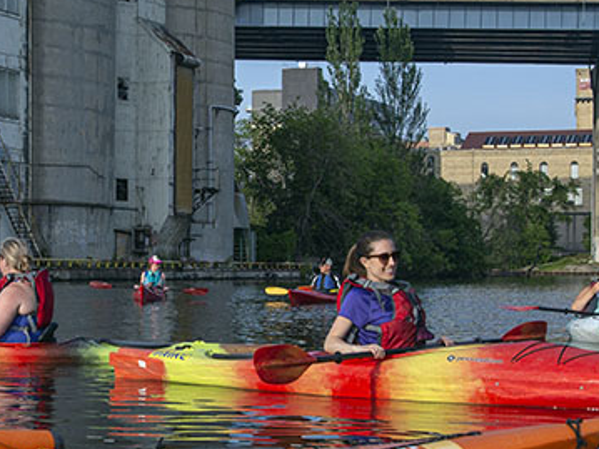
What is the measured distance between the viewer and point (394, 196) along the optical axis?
7327cm

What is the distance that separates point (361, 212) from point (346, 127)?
15.1ft

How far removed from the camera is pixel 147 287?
33735 millimetres

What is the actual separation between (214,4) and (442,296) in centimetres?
1872

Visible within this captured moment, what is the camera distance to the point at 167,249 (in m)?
57.1

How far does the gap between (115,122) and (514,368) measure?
4341 cm

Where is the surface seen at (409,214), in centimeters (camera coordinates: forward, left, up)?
(7371, -567, 53)

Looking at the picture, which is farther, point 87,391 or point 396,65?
point 396,65

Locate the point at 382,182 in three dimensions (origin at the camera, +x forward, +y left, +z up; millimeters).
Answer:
(72733, -4245, 2167)

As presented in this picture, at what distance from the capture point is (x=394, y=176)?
240 ft

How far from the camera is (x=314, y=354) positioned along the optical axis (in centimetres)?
1418

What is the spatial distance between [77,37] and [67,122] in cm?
327

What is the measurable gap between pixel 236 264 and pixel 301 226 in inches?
497

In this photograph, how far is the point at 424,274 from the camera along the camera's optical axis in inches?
3154

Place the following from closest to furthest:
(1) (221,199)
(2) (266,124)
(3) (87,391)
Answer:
(3) (87,391) < (1) (221,199) < (2) (266,124)

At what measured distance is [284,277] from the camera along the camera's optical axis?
6308cm

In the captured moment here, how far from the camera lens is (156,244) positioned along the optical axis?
56370 millimetres

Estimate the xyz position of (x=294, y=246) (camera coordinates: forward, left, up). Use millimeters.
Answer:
(70923, 290, -1103)

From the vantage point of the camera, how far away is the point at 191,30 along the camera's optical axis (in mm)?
59448

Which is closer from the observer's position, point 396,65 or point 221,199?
point 221,199

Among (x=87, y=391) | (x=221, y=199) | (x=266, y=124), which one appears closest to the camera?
(x=87, y=391)

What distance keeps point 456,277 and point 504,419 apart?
6799 cm
